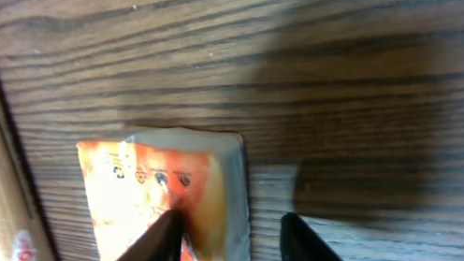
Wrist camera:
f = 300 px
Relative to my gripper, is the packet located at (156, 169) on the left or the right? Left, no doubt.
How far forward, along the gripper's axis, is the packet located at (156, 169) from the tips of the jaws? Approximately 0.5 cm.
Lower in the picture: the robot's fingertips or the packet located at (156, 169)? The robot's fingertips are lower in the picture.
